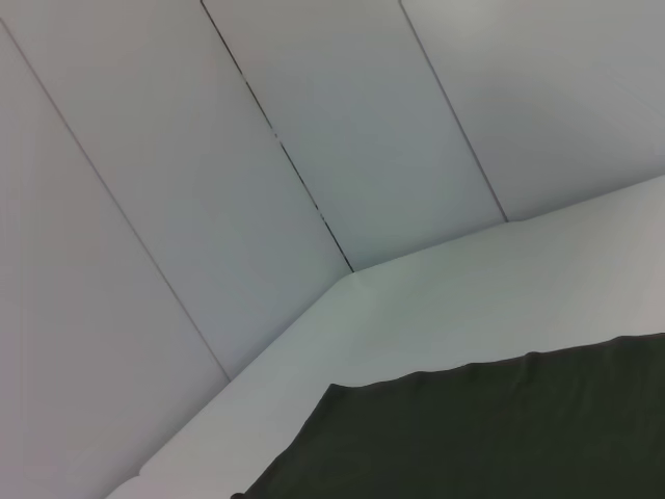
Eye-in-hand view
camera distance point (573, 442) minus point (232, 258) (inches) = -26.5
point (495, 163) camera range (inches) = 39.9
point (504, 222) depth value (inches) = 41.6
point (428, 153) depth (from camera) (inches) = 42.4
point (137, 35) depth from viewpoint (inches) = 43.6
